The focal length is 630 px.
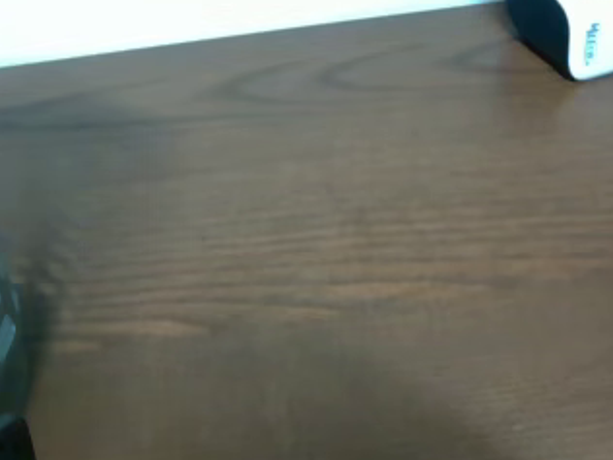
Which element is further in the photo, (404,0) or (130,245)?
(404,0)

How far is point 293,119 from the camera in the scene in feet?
1.593

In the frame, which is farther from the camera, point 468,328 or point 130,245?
point 130,245

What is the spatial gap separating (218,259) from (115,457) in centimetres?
13.0

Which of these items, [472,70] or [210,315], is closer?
[210,315]

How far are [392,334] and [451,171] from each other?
0.458 feet

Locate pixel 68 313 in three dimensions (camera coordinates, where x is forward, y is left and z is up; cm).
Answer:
(37.1, 13.8, -4.8)

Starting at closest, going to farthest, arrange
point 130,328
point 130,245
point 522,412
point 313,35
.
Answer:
point 522,412 < point 130,328 < point 130,245 < point 313,35

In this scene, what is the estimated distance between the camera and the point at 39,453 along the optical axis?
309 millimetres

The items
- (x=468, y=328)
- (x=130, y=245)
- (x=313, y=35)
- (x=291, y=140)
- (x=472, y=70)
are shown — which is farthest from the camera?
(x=313, y=35)

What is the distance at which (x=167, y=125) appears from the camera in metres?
0.499

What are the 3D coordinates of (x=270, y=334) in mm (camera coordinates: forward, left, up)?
(345, 19, -57)

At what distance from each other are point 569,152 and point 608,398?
0.190m

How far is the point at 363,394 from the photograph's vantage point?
312 mm

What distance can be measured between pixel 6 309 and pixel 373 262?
7.72 inches

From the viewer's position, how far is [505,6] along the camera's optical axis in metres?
0.580

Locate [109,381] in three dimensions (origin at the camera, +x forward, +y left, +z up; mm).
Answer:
(335, 103, -79)

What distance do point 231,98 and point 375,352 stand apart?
27.2cm

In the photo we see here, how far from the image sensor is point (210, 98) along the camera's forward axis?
521 millimetres

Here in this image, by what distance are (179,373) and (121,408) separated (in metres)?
0.033

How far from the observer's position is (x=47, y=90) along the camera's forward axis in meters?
0.559

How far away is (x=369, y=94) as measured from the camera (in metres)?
0.501

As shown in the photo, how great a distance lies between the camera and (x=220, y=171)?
1.477ft
